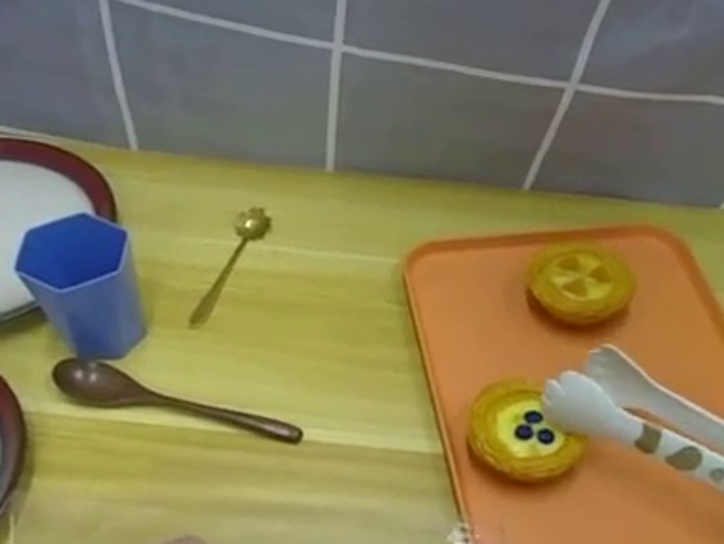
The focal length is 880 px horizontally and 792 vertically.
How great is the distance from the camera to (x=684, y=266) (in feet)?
2.036

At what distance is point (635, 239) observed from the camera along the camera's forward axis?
649 mm

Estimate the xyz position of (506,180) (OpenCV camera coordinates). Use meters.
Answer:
(0.114, -0.079, 0.688)

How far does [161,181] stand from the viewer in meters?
0.698

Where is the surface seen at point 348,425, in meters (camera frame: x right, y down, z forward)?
(-0.008, 0.106, 0.544)

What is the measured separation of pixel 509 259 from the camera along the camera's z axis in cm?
63.8

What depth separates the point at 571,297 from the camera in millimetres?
578

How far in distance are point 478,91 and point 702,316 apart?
23.0 cm

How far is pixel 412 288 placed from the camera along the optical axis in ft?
2.028

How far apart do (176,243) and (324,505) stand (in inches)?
9.82

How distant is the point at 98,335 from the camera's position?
0.561 m

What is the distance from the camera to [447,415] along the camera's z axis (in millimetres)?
545

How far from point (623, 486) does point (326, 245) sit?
0.921 feet

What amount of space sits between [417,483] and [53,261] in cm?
25.8

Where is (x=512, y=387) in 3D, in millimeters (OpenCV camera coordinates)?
(92, 79, 527)

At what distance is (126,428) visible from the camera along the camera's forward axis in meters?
0.546

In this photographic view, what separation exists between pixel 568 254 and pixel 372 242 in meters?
0.143

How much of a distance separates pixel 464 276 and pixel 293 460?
194mm
